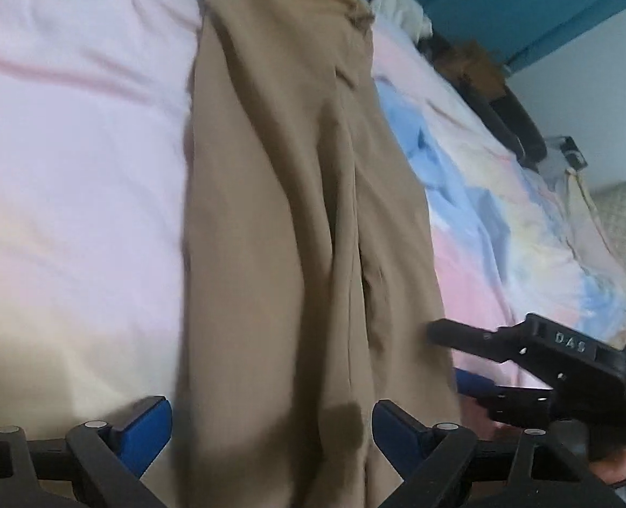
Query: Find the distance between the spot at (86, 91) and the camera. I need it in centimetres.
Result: Around 16.6 centimetres.
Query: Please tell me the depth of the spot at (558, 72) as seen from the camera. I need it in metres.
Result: 1.784 metres.
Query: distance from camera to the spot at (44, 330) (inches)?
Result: Approximately 4.7 inches.
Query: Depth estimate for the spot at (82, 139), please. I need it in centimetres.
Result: About 15.6 centimetres from the camera.
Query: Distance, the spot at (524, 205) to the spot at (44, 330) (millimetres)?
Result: My estimate is 922 millimetres.
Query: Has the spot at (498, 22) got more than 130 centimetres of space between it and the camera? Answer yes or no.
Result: yes
